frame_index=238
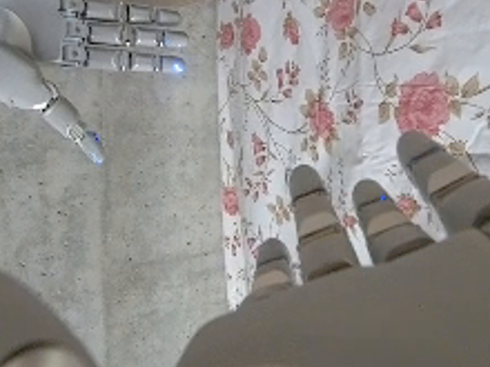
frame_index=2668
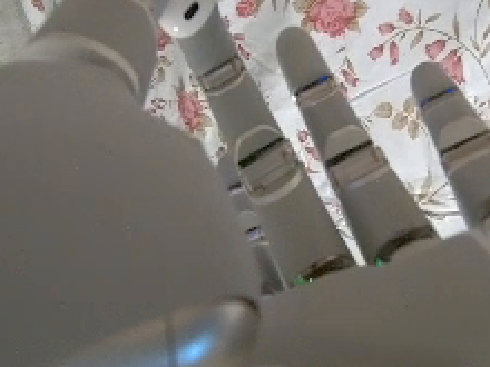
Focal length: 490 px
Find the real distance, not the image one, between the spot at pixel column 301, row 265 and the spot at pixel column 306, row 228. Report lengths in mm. 9 mm.
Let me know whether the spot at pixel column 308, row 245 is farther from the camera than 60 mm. Yes.
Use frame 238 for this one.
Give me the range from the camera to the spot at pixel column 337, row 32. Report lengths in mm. 741 mm.
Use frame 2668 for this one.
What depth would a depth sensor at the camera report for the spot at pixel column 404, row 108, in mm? 612 mm.
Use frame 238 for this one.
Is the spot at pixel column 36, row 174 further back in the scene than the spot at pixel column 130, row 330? No.
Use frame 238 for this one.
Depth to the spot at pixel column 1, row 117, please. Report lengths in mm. 879 mm.
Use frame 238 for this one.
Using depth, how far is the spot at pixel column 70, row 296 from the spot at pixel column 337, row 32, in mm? 676 mm.
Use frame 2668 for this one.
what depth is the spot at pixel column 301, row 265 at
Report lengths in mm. 121 mm.
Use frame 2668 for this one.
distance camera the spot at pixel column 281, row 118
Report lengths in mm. 703 mm.
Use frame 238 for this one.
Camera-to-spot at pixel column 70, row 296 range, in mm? 983 mm.
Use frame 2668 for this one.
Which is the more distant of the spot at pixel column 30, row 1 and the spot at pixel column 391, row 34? The spot at pixel column 30, row 1.
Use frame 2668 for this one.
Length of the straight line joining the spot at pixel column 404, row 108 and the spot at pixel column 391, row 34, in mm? 87 mm.
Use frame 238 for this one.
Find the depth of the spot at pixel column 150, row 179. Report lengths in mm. 1063 mm.
